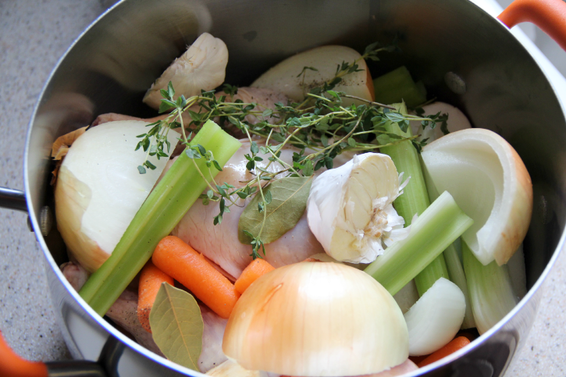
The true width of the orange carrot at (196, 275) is 0.6in.
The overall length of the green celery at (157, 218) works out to 4.3in.
